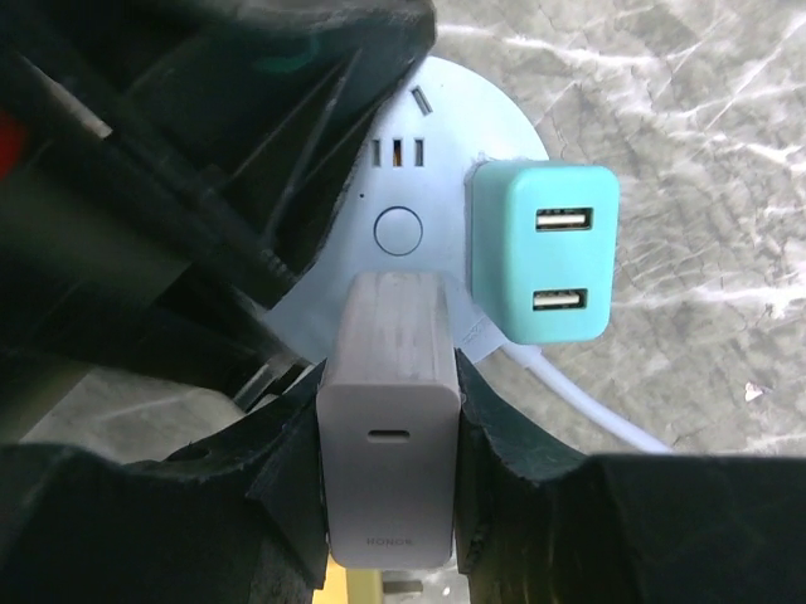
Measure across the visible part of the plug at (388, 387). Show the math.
Actual size ≈ 7.8 cm
Opposite edges: (388, 272), (388, 569)
Size in pixels = 569 − 272 = 297 px
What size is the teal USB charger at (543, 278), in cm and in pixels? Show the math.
Actual size ≈ 4.6 cm
Opposite edges: (543, 161), (543, 344)
Size in pixels = 344 − 161 = 183 px
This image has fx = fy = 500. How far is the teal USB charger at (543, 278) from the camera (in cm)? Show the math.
Distance from the camera = focal length × actual size / size in pixels = 500 × 4.6 / 183 = 12.6 cm
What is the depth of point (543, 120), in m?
0.158
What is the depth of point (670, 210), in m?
0.171
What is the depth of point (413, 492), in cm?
10.6
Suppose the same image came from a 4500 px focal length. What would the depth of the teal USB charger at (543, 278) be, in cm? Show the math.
Distance from the camera = focal length × actual size / size in pixels = 4500 × 4.6 / 183 = 113.1 cm
